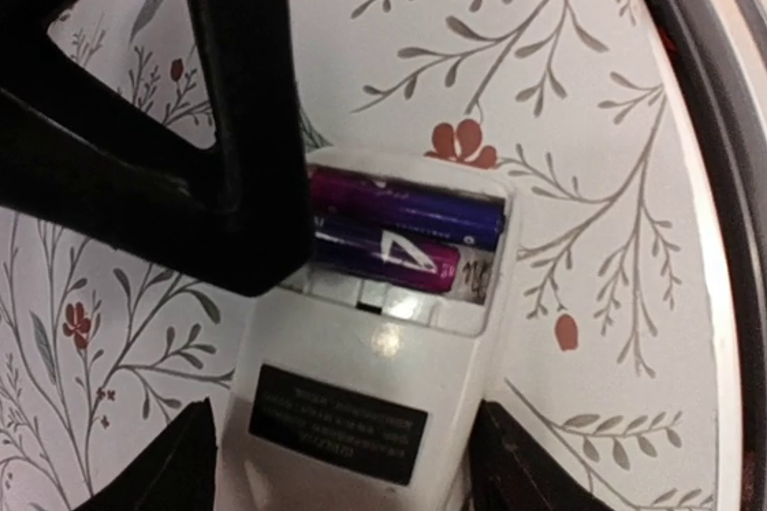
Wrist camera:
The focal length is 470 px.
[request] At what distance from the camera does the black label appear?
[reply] ~8.6 cm
